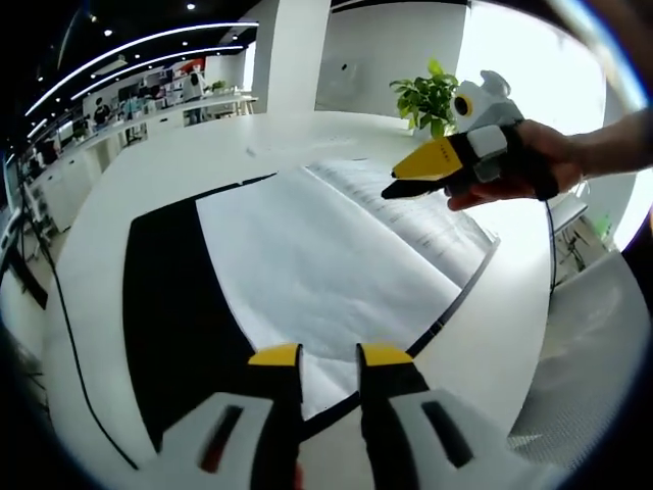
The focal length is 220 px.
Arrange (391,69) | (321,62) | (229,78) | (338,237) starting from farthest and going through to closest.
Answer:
(229,78), (321,62), (391,69), (338,237)

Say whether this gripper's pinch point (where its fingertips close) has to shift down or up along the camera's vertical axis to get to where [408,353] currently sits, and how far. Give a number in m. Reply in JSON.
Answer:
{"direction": "down", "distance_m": 0.025}

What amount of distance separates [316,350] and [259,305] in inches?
2.26

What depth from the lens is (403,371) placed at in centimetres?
7.7

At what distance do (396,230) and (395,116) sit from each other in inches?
110.01

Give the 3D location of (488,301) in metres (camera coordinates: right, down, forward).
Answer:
(0.177, 0.063, 0.186)

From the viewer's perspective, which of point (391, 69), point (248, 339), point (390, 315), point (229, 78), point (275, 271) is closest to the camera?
point (248, 339)

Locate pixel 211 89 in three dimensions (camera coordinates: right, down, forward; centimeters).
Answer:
(-258.8, -342.7, 326.7)

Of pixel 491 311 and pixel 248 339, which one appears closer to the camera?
pixel 248 339

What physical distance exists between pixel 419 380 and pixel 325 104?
3.809m

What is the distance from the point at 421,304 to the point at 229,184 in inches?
12.18

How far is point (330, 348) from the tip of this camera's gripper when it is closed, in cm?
3.0

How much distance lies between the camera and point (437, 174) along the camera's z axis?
127 mm

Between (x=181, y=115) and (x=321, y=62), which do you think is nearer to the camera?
(x=181, y=115)

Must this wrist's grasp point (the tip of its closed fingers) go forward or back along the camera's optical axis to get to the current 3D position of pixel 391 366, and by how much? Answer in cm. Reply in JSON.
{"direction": "back", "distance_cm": 3.4}

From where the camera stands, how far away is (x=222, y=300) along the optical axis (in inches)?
6.27

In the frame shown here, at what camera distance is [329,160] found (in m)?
0.375

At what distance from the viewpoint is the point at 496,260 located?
0.242 m

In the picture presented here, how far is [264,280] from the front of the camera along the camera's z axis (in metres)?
0.179

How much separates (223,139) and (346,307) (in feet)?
1.853

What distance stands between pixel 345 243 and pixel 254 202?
13.3 centimetres

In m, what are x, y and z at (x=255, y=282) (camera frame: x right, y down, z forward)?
(-0.064, 0.032, 0.177)

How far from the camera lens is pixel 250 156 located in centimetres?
39.7

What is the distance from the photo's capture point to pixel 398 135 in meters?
0.755

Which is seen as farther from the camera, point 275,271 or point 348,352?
point 275,271

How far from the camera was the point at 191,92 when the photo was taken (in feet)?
8.799

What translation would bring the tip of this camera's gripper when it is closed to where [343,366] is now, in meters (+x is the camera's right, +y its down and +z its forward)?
(0.006, 0.025, 0.016)
